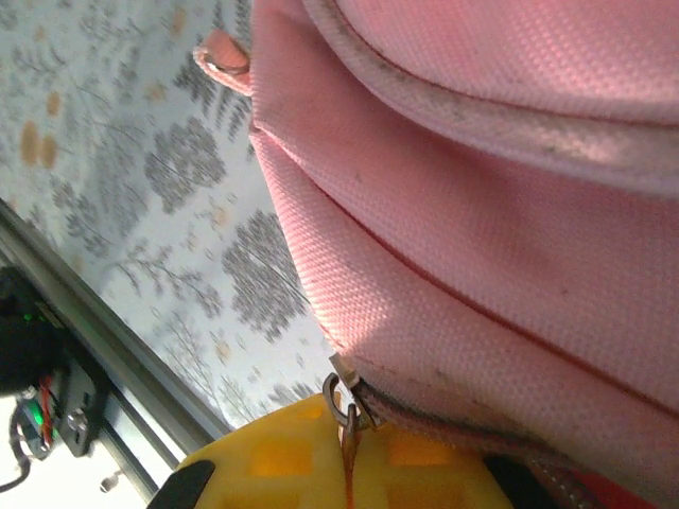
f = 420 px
Range to the grey rail near 117,345, in cm?

29.4 centimeters, roughly.

i need the depth for the surface at 100,34
Measure in cm.

Depth: 29.1 centimeters.

For the log: distance between the grey rail near 117,345 and the surface at 48,136, in cm?

Approximately 19.0 centimeters.

From the camera's viewpoint, is the surface at 251,369 closer in than the surface at 48,136?

Yes.

Between the surface at 191,283 and the surface at 46,267, what's closest to the camera?

The surface at 191,283 is nearer.

Find the distance between the surface at 121,31 and the camera. Measure in cm.

It's roughly 27.5 centimeters from the lens.

How far from the camera would you say the surface at 20,309 is, in cm?

35.5 centimeters.

Now find how far the surface at 121,31 is from the surface at 191,283. Measure in cm.

My estimate is 18.2 centimeters.

